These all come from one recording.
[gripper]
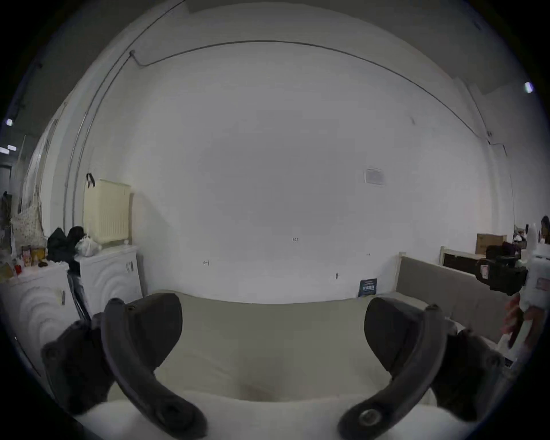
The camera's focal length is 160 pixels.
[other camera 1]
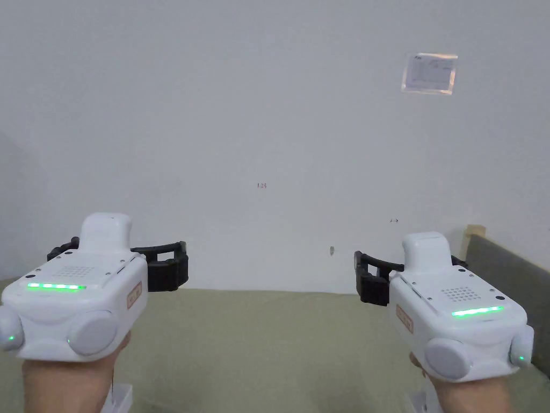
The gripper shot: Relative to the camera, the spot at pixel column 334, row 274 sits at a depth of 1132 mm.
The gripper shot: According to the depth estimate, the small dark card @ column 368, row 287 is 1148 mm from the camera.
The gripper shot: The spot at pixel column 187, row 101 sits 1088 mm from the camera.
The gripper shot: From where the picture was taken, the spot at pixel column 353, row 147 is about 1124 mm away.
